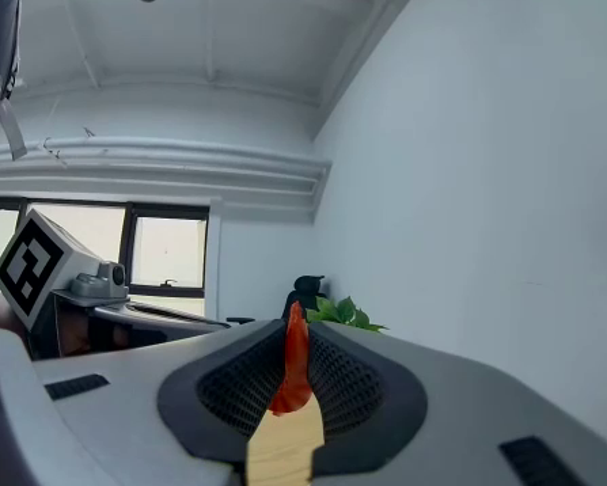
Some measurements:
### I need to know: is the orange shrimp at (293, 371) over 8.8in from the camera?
No

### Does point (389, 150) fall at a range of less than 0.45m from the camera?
No

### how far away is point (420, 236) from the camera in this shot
Somewhere near 857mm.

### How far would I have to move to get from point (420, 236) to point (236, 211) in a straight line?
Estimated: 1628mm.

